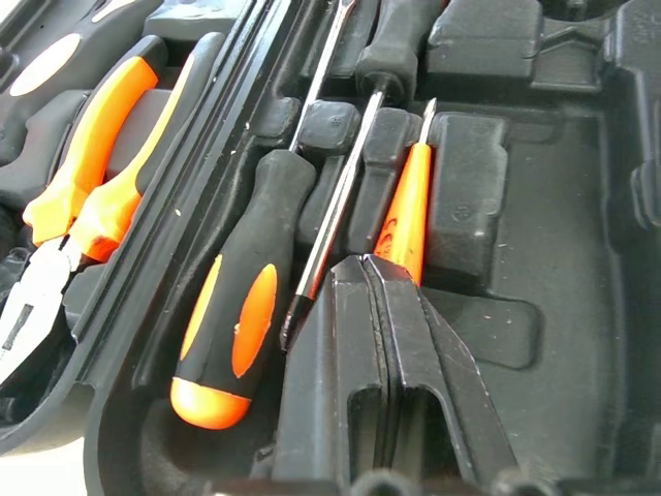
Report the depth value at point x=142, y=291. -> 11.8 cm
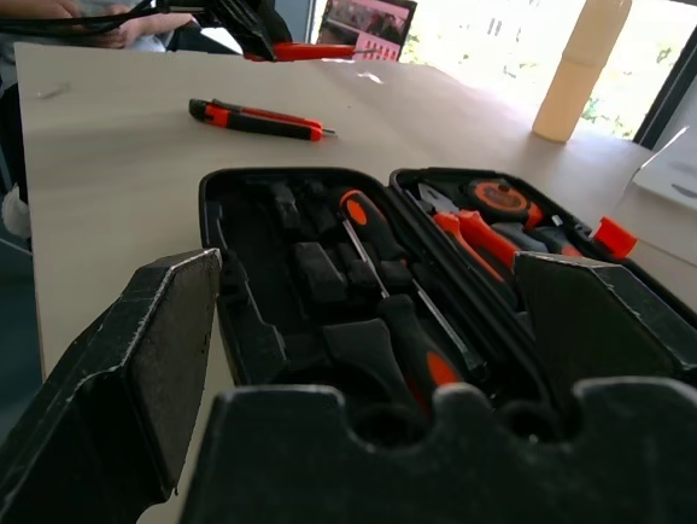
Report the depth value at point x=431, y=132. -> 56.6 cm
